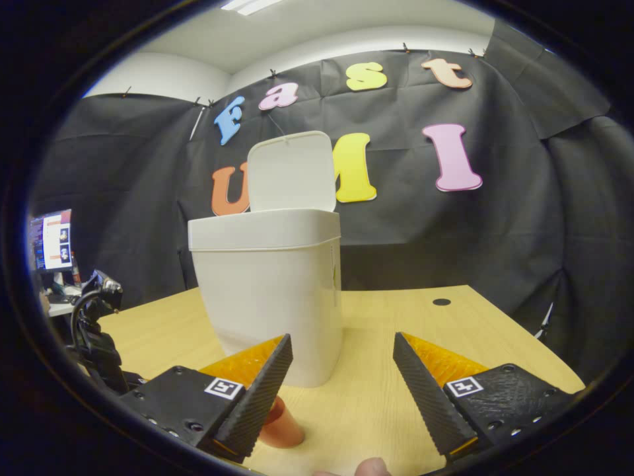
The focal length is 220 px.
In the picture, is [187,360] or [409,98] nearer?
[187,360]

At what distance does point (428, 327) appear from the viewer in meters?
0.38

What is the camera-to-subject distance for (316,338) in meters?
0.25

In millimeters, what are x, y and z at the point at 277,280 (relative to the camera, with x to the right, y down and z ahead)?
(-45, 54, 231)

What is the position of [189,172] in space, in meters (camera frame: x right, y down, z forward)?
(-0.778, -0.442, 1.037)

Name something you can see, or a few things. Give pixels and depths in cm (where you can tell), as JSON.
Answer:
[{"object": "can", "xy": [281, 423]}, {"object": "monitor", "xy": [50, 241]}, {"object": "bin", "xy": [268, 297], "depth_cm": 23.5}]

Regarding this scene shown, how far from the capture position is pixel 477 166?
20.13 inches

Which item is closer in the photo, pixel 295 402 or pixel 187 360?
pixel 295 402

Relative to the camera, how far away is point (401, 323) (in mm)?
426

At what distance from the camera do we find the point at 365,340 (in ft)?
1.25

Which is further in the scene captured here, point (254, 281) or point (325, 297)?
point (325, 297)

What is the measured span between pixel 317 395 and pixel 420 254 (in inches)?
22.26

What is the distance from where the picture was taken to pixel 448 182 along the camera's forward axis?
1.832ft

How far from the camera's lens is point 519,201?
45.4cm

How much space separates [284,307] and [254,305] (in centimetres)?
3.9

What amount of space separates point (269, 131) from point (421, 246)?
868 mm

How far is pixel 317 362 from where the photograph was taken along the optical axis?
0.25 metres

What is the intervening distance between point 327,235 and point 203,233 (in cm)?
16.8
